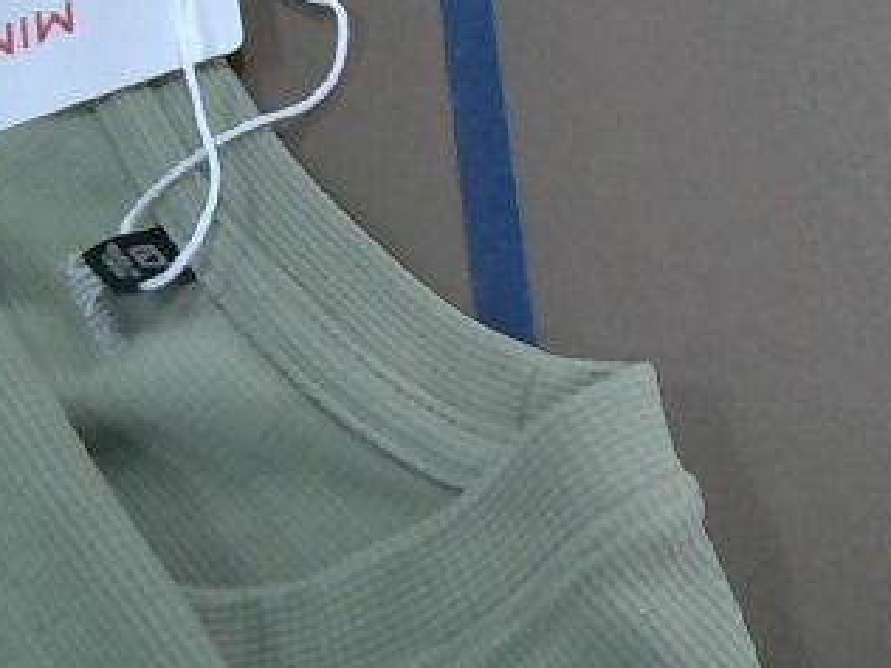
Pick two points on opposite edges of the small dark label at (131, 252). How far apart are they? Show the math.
True span ≈ 1.4 cm
Edges: (101, 280), (158, 229)
Apparent span = √((158 − 101)² + (280 − 229)²) = 76 px
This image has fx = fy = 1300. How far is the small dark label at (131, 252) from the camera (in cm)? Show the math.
Depth = focal length × true span / apparent span = 1300 × 1.4 / 76 = 23.9 cm
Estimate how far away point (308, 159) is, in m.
0.24
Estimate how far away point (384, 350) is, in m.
0.22
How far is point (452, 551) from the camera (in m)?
0.21
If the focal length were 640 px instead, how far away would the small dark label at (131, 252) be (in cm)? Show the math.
Depth = focal length × true span / apparent span = 640 × 1.4 / 76 = 11.8 cm
